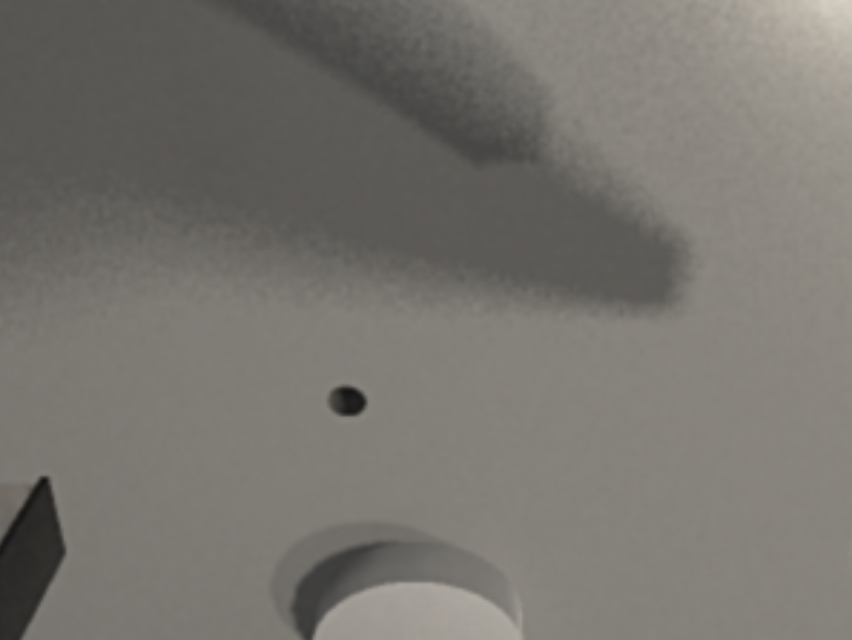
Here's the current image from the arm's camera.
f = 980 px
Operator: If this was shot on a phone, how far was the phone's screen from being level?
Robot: 35°
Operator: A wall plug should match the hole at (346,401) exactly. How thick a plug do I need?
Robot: 0.2 inches
